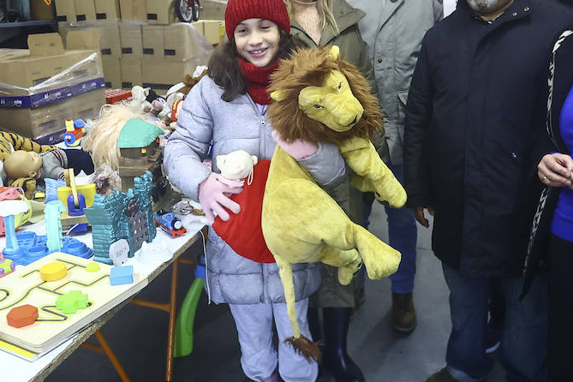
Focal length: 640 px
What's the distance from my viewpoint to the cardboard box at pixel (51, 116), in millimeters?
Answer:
2664 mm
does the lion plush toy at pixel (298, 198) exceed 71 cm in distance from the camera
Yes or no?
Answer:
yes
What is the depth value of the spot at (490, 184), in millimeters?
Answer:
1821 mm
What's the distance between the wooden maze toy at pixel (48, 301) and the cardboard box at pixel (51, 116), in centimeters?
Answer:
135.8 cm
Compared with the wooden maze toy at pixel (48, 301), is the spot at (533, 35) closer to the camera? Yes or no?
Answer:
no
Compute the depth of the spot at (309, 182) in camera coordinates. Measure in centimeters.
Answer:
150.3 cm
